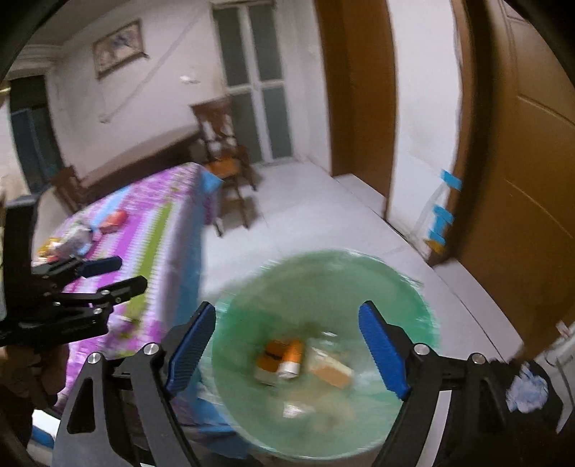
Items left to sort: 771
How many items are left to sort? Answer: 771 items
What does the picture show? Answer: A gripper's black jaws are over a round, pale green container holding a few small items, beside a long table with a colorful striped cloth in a white-walled room.
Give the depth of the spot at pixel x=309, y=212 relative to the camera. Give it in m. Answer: The camera is separated from the spot at pixel x=309, y=212 by 1.715 metres.
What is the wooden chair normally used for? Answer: It is used for sitting on.
